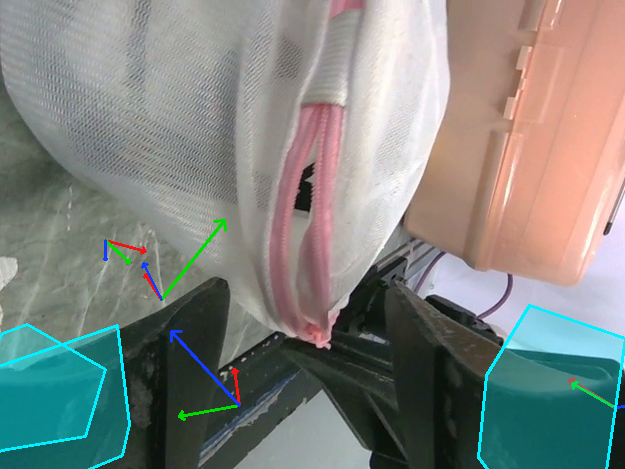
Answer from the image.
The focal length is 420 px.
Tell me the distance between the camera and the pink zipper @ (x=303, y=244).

About 13.6 centimeters

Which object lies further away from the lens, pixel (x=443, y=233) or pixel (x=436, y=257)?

Pixel (x=436, y=257)

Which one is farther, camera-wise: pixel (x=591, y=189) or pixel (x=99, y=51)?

Pixel (x=591, y=189)

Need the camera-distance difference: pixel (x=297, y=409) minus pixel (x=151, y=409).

About 36.6 centimeters

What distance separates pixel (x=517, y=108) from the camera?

About 40.5 centimeters

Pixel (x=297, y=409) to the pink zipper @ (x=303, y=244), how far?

About 36.1 centimeters

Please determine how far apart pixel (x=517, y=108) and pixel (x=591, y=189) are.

About 11.0 centimeters

